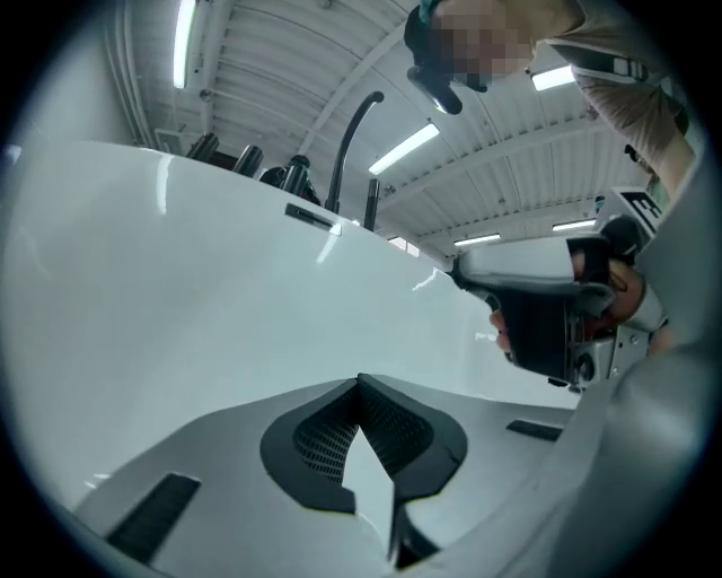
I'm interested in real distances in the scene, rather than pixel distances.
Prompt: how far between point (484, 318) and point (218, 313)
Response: About 88.9 cm.

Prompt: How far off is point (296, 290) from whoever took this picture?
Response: About 25.3 cm.

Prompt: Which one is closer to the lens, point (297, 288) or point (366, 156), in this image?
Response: Point (297, 288).

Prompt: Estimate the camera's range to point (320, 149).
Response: About 230.3 cm.

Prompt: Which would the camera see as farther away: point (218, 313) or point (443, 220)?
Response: Point (443, 220).

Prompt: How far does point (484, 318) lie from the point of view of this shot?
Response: About 66.4 cm.

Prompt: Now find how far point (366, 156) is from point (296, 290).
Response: About 303.7 cm.

